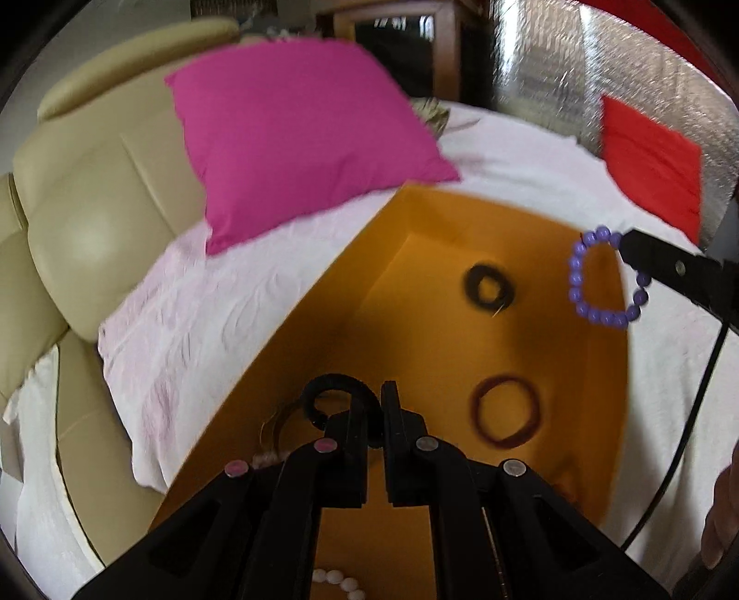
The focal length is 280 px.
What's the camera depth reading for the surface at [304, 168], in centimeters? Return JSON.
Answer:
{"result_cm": 29.6}
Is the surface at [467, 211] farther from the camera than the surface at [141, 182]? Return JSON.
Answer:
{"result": false}
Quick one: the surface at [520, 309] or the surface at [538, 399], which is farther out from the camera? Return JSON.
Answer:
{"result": "surface at [520, 309]"}
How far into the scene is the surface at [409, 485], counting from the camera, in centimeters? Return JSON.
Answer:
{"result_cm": 6.4}
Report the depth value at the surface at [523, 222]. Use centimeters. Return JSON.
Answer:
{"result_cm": 20.5}
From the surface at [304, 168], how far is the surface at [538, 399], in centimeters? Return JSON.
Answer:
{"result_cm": 32.7}
